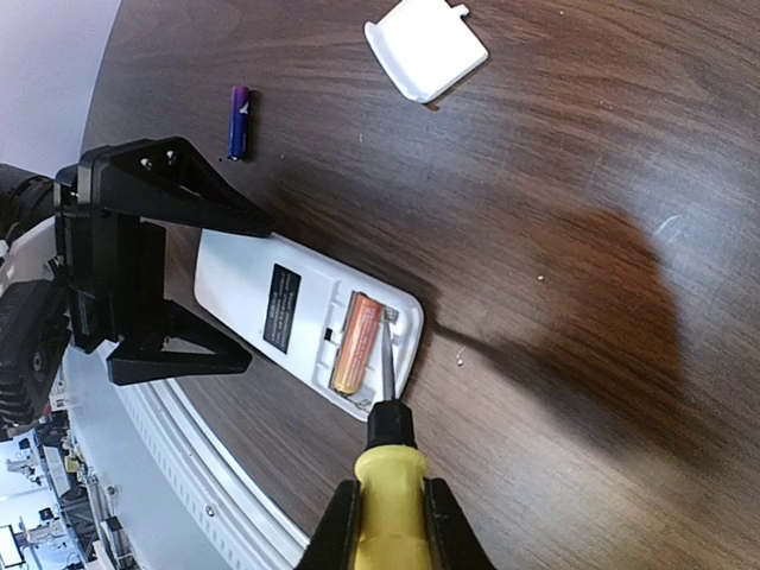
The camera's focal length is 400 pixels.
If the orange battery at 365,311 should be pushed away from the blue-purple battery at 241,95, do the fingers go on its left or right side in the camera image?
Left.
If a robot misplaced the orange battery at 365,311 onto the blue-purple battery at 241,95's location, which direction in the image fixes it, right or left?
Right.
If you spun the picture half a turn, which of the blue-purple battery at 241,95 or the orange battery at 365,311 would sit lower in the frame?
The blue-purple battery.
